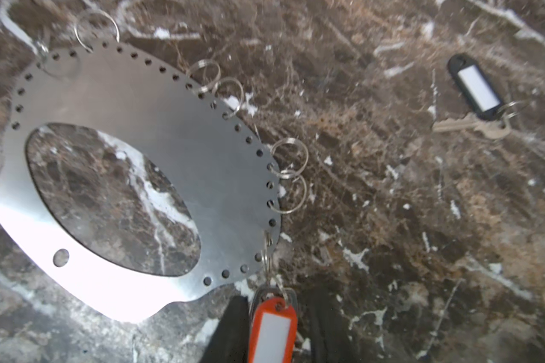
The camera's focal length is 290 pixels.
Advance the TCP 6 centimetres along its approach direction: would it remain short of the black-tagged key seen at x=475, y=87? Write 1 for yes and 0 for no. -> 1
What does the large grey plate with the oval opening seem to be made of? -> Metal
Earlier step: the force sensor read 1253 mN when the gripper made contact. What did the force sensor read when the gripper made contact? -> 1253 mN
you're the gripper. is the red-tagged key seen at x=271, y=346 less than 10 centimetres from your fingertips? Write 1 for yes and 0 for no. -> 1
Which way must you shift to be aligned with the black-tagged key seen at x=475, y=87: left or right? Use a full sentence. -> To reach the black-tagged key seen at x=475, y=87, the hand has to go right.
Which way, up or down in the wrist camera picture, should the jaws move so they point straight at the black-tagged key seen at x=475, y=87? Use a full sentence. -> Going by the hand-eye camera, the hand must shift toward the black-tagged key seen at x=475, y=87 up.
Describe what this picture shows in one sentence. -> A gripper holds an orange-red key tag near a grey metal plate with small holes and rings along its edge, while a key with a black tag lies on the brown marble-patterned surface.
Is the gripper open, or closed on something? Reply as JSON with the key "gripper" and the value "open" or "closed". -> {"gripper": "closed"}
